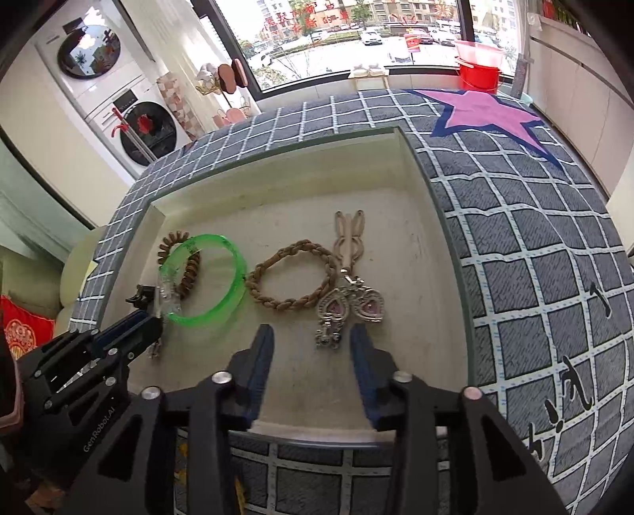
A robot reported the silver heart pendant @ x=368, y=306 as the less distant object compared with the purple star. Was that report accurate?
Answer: yes
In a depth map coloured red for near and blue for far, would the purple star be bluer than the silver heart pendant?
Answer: yes
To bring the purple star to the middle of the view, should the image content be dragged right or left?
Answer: left
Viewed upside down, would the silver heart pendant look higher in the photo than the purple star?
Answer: yes
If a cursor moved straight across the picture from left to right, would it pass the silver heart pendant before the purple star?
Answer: yes
